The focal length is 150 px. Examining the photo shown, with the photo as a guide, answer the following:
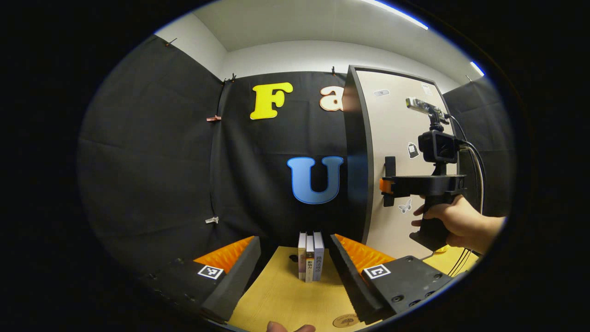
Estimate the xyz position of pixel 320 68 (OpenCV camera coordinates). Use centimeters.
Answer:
(20.1, -86.2, 87.9)

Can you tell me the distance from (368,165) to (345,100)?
0.405 m

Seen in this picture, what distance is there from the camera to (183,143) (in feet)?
1.944

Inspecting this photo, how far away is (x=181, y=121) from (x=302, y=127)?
69.6 cm

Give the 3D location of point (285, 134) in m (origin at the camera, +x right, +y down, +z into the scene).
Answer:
(-0.053, -0.221, 0.858)

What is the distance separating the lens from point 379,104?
347 mm

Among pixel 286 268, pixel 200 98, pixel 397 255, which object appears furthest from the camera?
pixel 200 98

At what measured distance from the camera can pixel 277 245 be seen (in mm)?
851

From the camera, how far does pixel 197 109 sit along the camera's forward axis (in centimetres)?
66.9

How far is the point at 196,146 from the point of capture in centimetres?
68.9

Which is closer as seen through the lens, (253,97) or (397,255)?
(397,255)

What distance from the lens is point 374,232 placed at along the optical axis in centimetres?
35.1

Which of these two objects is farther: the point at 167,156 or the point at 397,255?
the point at 167,156

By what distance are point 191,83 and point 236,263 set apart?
97.7 centimetres

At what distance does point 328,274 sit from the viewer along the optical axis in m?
0.529

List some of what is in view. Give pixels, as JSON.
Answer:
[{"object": "wooden table", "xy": [286, 299]}, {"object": "round coaster", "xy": [346, 320]}]

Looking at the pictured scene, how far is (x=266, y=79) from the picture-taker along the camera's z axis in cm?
89.3

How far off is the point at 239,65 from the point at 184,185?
117.9 cm
